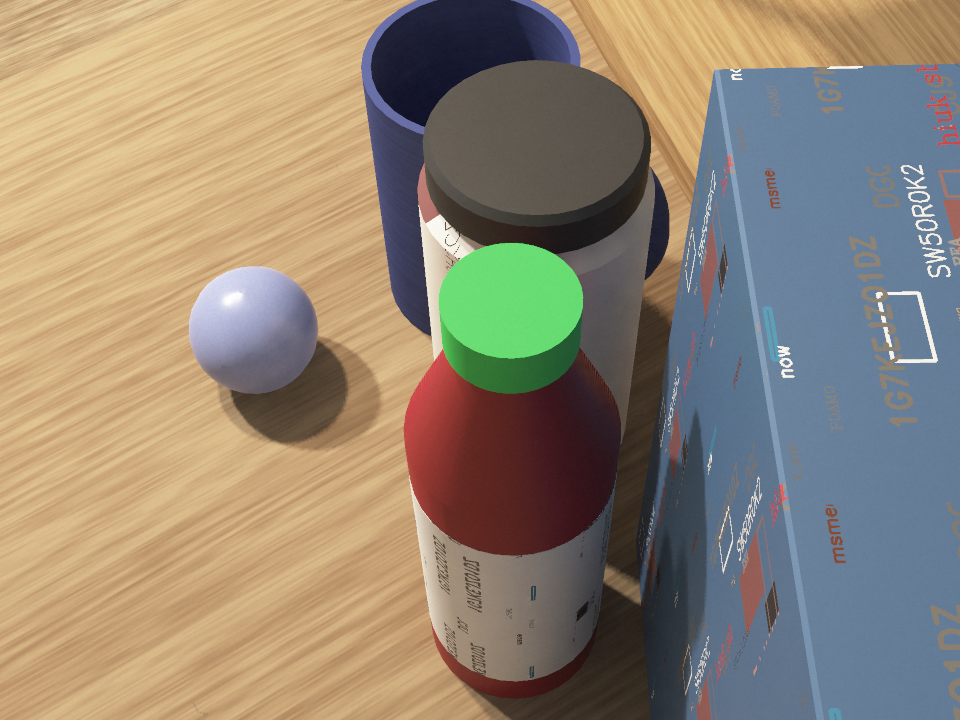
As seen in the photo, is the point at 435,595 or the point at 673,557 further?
the point at 435,595

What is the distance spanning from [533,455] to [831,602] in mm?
105

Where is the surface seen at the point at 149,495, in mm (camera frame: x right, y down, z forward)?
(-112, 46, 427)

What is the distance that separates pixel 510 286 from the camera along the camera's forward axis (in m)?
0.264

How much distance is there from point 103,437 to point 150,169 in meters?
0.126

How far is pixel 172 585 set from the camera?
40.8 cm

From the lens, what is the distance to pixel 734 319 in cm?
22.8

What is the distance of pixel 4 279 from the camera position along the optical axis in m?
0.482

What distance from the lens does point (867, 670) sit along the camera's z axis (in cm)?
17.5

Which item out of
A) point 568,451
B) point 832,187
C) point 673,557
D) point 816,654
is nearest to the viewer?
point 816,654

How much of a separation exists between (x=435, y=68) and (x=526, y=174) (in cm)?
12.9

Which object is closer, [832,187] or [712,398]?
[832,187]

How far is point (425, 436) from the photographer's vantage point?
29.0 cm

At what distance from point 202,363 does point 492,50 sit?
144mm

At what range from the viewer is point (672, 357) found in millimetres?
313

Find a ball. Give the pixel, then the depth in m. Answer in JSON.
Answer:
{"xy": [253, 330], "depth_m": 0.416}

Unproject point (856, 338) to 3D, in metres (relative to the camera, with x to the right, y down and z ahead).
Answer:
(0.062, -0.004, 0.207)

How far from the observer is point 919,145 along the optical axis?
23.1cm
